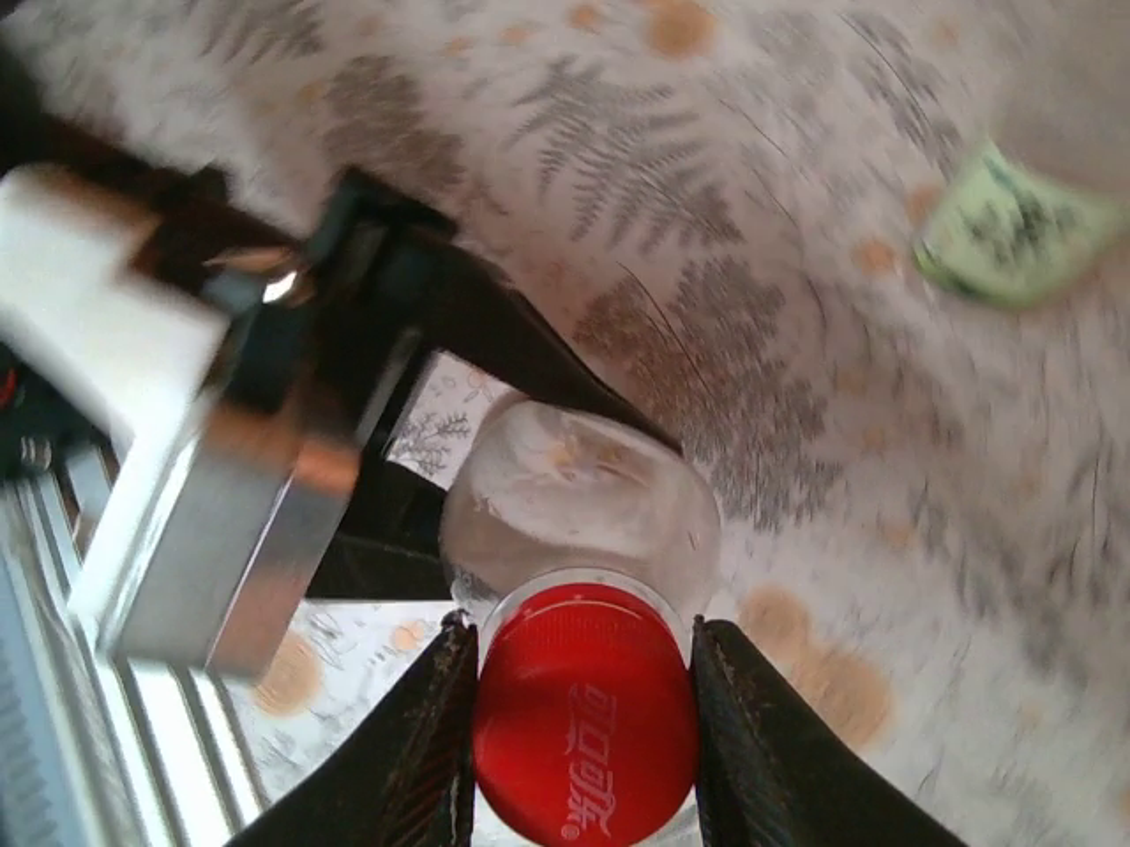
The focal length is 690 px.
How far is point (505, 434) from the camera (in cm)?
15.8
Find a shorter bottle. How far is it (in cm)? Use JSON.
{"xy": [578, 537], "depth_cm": 14.3}
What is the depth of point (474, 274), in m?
0.15
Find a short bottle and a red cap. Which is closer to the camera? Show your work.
Short bottle: pixel (1033, 210), depth ~ 23.2 cm
Red cap: pixel (587, 719), depth ~ 8.3 cm
Comparison: 8.3 < 23.2
Closer to the camera: red cap
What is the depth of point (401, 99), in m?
0.41
